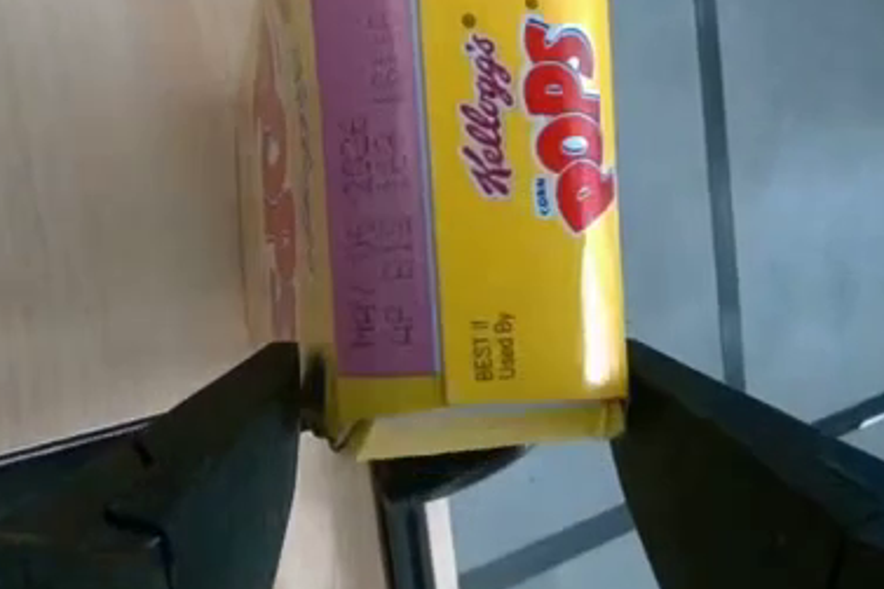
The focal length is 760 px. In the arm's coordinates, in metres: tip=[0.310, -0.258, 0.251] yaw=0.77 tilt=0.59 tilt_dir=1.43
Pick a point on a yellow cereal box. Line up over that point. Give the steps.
Yellow cereal box: pixel (430, 214)
Where the gripper would land: (464, 369)
Offset right in the image: about -0.017 m
Offset up in the image: about 0.022 m
Image right, in the arm's axes = (cos(yaw), sin(yaw)) = (cos(0.77), sin(0.77)) = (0.718, 0.696)
Image up, in the arm's axes = (-sin(yaw), cos(yaw)) = (-0.696, 0.718)
Move = offset right * image right + offset up * image up = -0.017 * (0.718, 0.696) + 0.022 * (-0.696, 0.718) = (-0.028, 0.004) m
Target = tip + move = (0.310, -0.258) + (-0.028, 0.004) = (0.282, -0.254) m
Distance to move = sqrt((-0.028)^2 + 0.004^2) = 0.028 m
Lined up before the move (within 0.02 m)? 0.028 >= 0.02, so no
